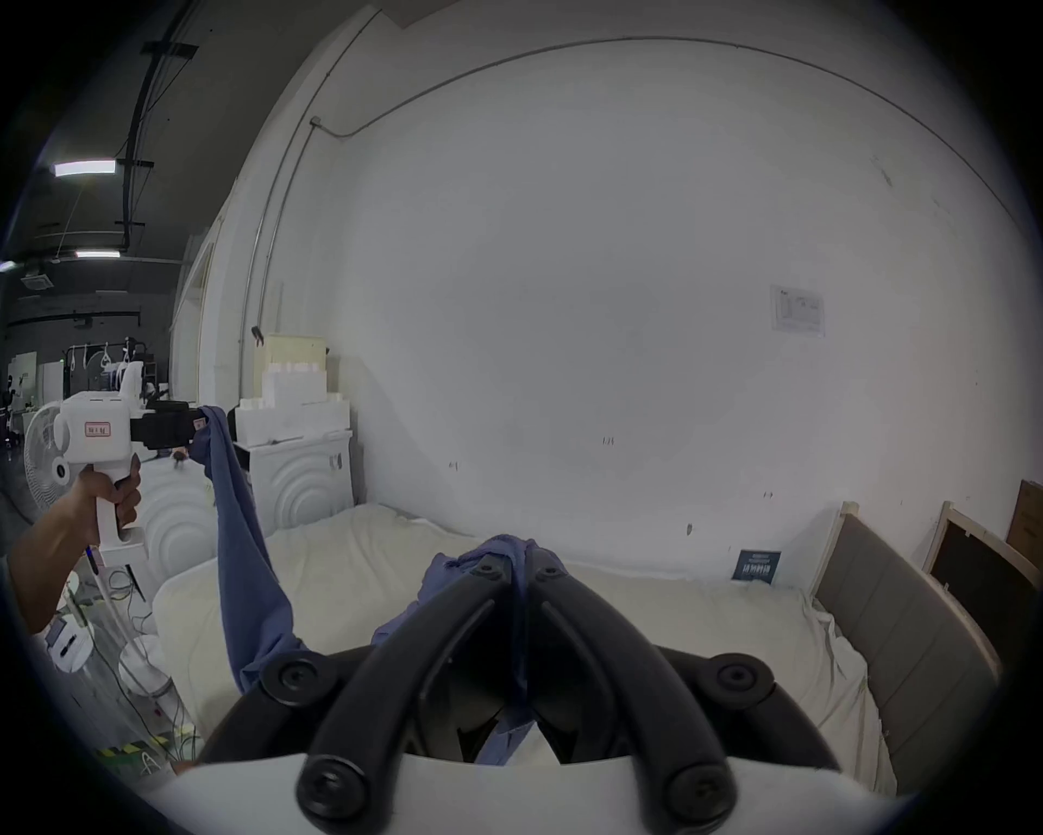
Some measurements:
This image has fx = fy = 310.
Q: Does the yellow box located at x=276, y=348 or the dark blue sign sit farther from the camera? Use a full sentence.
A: Between the yellow box located at x=276, y=348 and the dark blue sign, the one lying at greater depth is the yellow box.
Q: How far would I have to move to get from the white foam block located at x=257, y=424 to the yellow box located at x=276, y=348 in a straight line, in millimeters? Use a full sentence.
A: The direct distance between the white foam block located at x=257, y=424 and the yellow box located at x=276, y=348 works out to 428 mm.
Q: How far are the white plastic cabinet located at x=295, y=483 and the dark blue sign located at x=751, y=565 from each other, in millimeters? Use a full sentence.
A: From the white plastic cabinet located at x=295, y=483 to the dark blue sign located at x=751, y=565 it is 1916 mm.
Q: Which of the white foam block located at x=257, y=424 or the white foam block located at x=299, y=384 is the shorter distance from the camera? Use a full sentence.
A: The nearer to the camera, of the white foam block located at x=257, y=424 and the white foam block located at x=299, y=384, is the white foam block located at x=257, y=424.
